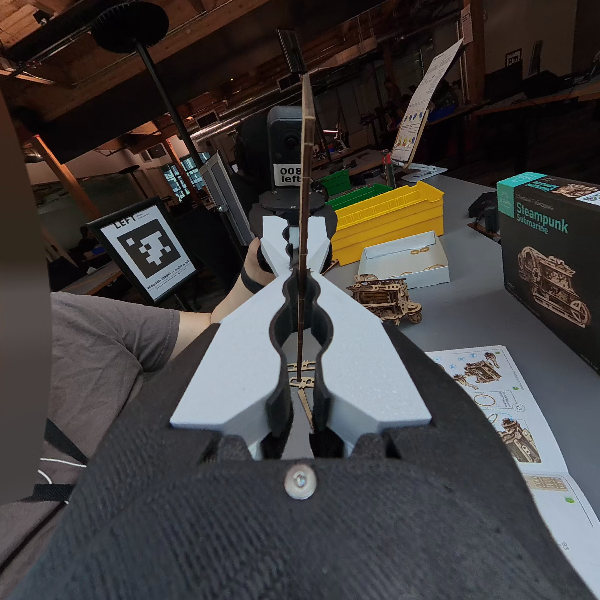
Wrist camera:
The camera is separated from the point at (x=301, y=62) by 2.34 m.
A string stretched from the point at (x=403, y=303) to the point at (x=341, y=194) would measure 1.40 m.
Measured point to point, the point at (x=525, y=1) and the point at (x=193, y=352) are 6.50 m apart.
